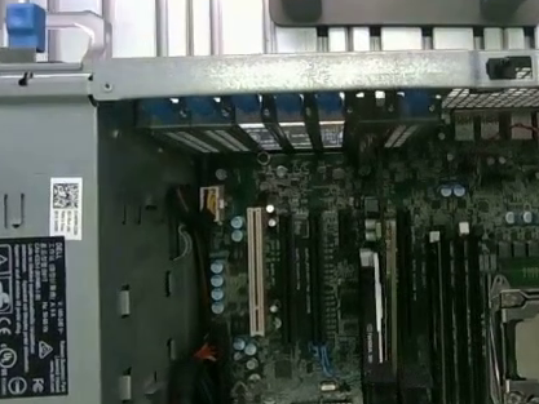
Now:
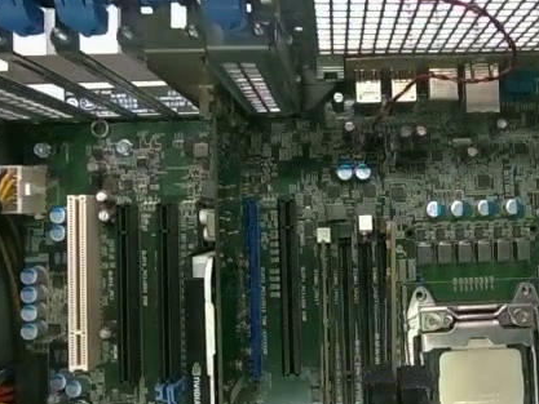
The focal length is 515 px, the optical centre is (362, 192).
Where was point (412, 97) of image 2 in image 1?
[496, 136]
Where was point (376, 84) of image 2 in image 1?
[470, 127]
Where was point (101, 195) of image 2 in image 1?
[270, 208]
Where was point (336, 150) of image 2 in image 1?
[437, 174]
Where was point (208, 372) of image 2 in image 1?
[377, 329]
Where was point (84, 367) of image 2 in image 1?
[261, 333]
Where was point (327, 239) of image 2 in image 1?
[437, 239]
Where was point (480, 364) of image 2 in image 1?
out of view
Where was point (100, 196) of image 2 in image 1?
[269, 209]
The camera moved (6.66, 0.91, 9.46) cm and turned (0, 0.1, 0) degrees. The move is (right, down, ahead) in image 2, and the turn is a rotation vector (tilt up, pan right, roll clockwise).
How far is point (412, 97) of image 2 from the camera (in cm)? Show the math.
In image 1: (496, 136)
Lens distortion: small
Without the rotation = (496, 136) rotated by (0, -0.1, 0) degrees = (495, 136)
Disparity in x = 495 − 412 = 83 px
Pixels from centre = 495 − 362 = 133 px
Depth = (focal length × move right − pixels from centre × move ahead) / disparity = (515 × 6.66 − 133 × 9.46) / 83 = (3429.9 − 1258.18) / 83 = 2171.72 / 83 = 26.2 cm
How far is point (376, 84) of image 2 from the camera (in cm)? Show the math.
In image 1: (470, 127)
Lens distortion: small
Without the rotation = (470, 127) rotated by (0, -0.1, 0) degrees = (469, 127)
Disparity in x = 469 − 376 = 93 px
Pixels from centre = 469 − 362 = 107 px
Depth = (focal length × move right − pixels from centre × move ahead) / disparity = (515 × 6.66 − 107 × 9.46) / 93 = (3429.9 − 1012.22) / 93 = 2417.68 / 93 = 26.0 cm
